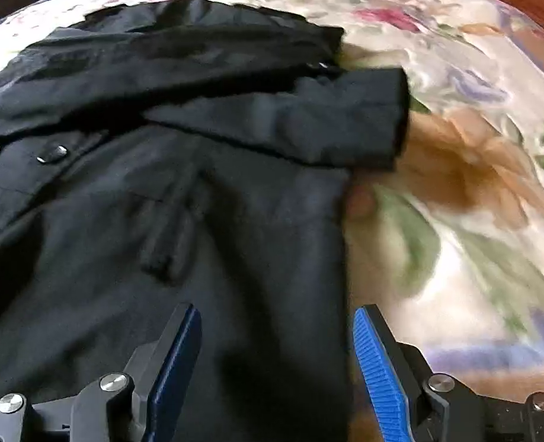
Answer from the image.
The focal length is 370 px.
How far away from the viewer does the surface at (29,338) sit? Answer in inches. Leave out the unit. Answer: 5.2
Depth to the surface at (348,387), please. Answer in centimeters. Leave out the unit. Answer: 13.6
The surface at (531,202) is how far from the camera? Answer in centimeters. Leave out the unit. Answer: 23.9
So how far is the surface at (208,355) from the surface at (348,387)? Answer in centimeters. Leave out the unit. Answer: 5.9
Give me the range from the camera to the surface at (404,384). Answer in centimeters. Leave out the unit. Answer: 7.4
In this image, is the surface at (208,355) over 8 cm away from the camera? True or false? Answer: true
